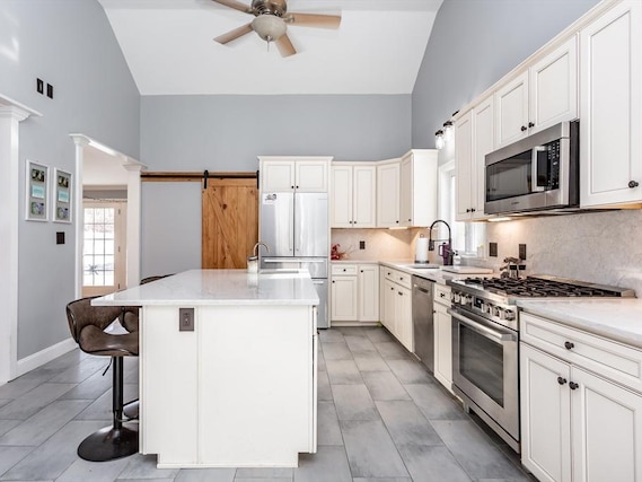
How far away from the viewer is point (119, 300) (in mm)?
2039

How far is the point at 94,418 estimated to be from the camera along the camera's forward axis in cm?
273

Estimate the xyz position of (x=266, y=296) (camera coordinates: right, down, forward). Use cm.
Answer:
(-28, 29, 216)

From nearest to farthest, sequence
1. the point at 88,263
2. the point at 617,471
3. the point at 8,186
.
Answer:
the point at 617,471 → the point at 8,186 → the point at 88,263

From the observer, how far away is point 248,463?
211 cm

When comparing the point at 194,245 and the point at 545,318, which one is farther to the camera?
the point at 194,245

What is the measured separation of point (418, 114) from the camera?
5839 millimetres

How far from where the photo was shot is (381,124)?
6.22 meters

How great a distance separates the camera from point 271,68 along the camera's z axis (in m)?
5.80

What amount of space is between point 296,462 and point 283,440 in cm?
12

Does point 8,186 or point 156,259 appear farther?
point 156,259

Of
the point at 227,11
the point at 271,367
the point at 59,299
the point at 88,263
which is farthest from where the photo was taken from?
the point at 88,263

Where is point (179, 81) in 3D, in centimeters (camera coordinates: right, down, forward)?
(-204, -231, 600)

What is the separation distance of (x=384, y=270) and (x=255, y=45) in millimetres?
3423

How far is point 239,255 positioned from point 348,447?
4.13 meters

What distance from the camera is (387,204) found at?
5627mm

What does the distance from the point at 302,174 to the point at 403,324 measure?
2.45m

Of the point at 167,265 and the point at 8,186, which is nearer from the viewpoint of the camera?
the point at 8,186

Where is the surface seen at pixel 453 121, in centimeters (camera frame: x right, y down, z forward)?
(120, -108, 371)

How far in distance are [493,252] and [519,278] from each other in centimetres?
62

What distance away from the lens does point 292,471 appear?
81.8 inches

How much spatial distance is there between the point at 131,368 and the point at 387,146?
14.8ft

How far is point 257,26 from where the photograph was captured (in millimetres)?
3687
